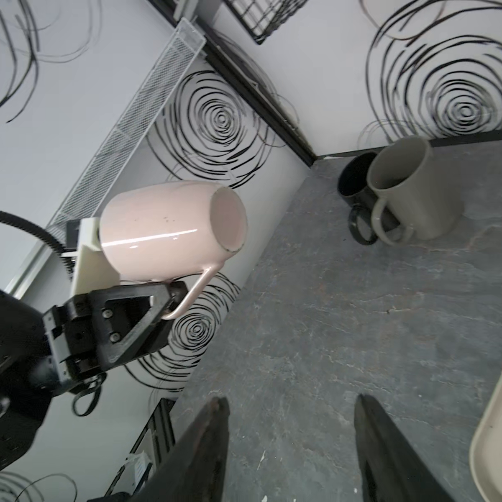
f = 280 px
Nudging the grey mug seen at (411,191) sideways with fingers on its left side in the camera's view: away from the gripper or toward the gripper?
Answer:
Away from the gripper
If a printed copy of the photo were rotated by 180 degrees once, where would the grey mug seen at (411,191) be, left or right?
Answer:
Left
